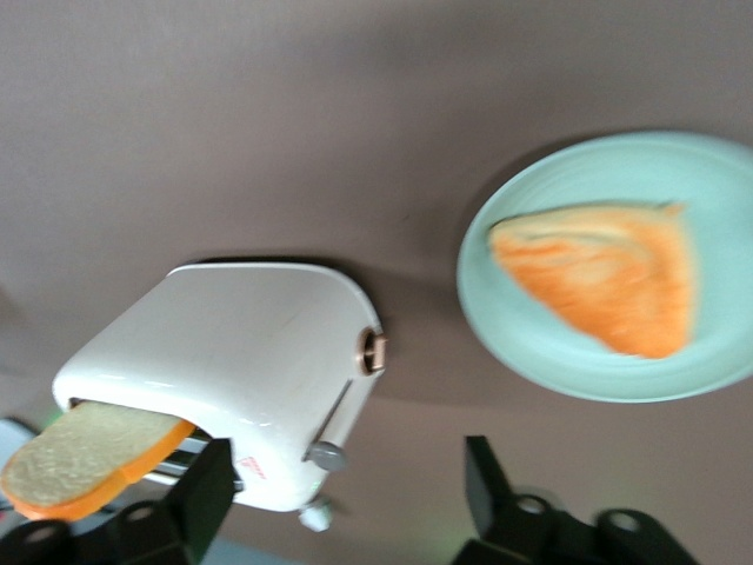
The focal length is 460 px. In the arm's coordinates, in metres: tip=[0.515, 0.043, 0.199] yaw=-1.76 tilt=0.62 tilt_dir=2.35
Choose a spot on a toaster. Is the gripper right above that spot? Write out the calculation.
Toaster: at (260, 352)
Going straight down, the gripper lands at: (479, 195)
Offset right in the picture: about -0.111 m
Offset up in the picture: about -0.077 m
Picture right, in the arm's axes = (cos(yaw), sin(yaw)) = (cos(-1.76), sin(-1.76)) = (-0.188, -0.982)
Picture up, in the arm's axes = (-sin(yaw), cos(yaw)) = (0.982, -0.188)
Move = offset right * picture right + offset up * picture up = -0.111 * (-0.188, -0.982) + (-0.077) * (0.982, -0.188) = (-0.055, 0.123) m
Target = tip + move = (0.515, 0.043) + (-0.055, 0.123) = (0.460, 0.166) m
Distance to move = sqrt((-0.055)^2 + 0.123^2) = 0.135 m
Lined up (within 0.02 m)? 0.135 >= 0.02, so no
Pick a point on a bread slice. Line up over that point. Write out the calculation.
Bread slice: at (610, 267)
Going straight down, the gripper lands at: (479, 195)
Offset right in the picture: about 0.086 m
Offset up in the picture: about -0.015 m
Picture right, in the arm's axes = (cos(yaw), sin(yaw)) = (cos(-1.76), sin(-1.76)) = (-0.188, -0.982)
Picture up, in the arm's axes = (-sin(yaw), cos(yaw)) = (0.982, -0.188)
Move = offset right * picture right + offset up * picture up = 0.086 * (-0.188, -0.982) + (-0.015) * (0.982, -0.188) = (-0.031, -0.082) m
Target = tip + move = (0.515, 0.043) + (-0.031, -0.082) = (0.484, -0.039) m
Distance to move = sqrt((-0.031)^2 + (-0.082)^2) = 0.088 m
Lined up to begin with (within 0.02 m)? 0.088 >= 0.02, so no
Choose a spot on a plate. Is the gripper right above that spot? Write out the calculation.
Plate: at (701, 171)
Going straight down, the gripper lands at: (479, 195)
Offset right in the picture: about 0.122 m
Offset up in the picture: about 0.035 m
Picture right, in the arm's axes = (cos(yaw), sin(yaw)) = (cos(-1.76), sin(-1.76)) = (-0.188, -0.982)
Picture up, in the arm's axes = (-sin(yaw), cos(yaw)) = (0.982, -0.188)
Move = offset right * picture right + offset up * picture up = 0.122 * (-0.188, -0.982) + 0.035 * (0.982, -0.188) = (0.011, -0.126) m
Target = tip + move = (0.515, 0.043) + (0.011, -0.126) = (0.526, -0.083) m
Distance to move = sqrt(0.011^2 + (-0.126)^2) = 0.126 m
Lined up (within 0.02 m)? 0.126 >= 0.02, so no
